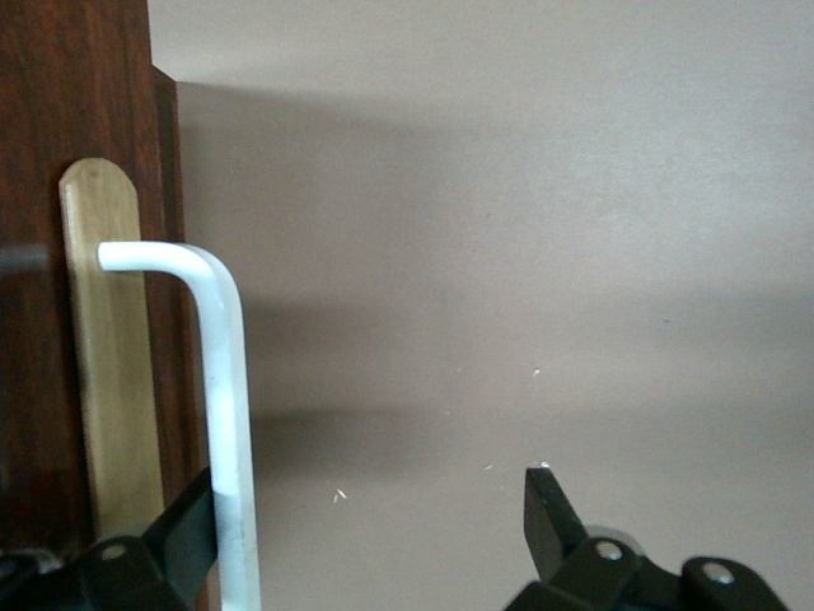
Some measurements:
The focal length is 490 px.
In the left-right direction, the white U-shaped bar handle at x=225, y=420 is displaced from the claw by 0.038 m to the left.
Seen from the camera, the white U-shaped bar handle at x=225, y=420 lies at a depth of 0.128 m.
